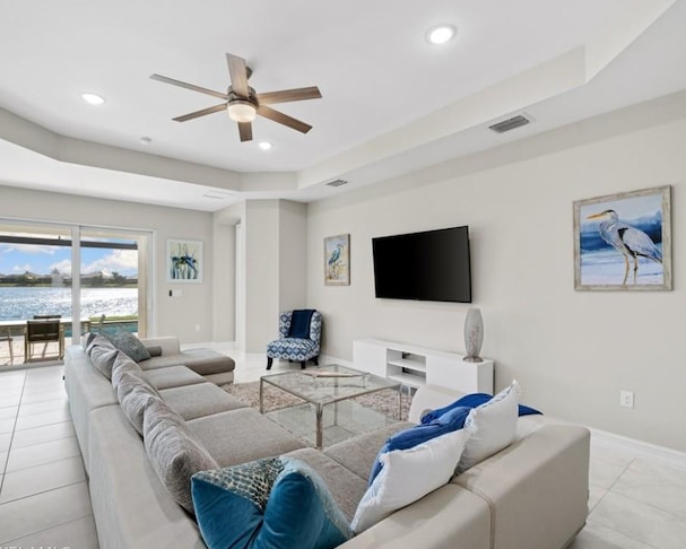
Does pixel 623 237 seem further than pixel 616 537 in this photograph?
Yes

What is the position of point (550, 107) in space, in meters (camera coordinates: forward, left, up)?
(2.92, -1.65, 1.33)

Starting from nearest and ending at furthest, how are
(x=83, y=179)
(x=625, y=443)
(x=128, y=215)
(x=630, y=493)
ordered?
(x=630, y=493)
(x=625, y=443)
(x=83, y=179)
(x=128, y=215)

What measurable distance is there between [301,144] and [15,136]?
112 inches

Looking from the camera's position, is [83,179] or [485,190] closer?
[485,190]

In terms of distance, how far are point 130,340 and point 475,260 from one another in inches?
151

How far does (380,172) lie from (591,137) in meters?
2.23

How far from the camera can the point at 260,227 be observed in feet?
19.8

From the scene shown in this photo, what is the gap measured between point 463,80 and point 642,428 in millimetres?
3066

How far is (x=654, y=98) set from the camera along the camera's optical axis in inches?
109

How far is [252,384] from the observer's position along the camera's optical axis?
449 cm

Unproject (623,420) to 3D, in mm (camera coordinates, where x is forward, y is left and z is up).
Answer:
(2903, -2221, -1162)

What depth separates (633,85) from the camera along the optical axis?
2591mm

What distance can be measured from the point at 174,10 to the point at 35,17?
91 cm

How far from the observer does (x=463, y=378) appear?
11.9 feet

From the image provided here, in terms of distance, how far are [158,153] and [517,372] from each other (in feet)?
16.0

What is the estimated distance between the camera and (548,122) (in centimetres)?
319

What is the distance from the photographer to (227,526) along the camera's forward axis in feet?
3.04

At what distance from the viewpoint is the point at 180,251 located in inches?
262

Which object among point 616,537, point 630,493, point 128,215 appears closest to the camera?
point 616,537

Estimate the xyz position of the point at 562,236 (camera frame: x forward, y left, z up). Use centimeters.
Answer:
(326, -195, 33)

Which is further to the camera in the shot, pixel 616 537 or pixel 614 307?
pixel 614 307

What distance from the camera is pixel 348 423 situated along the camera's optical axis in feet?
10.9
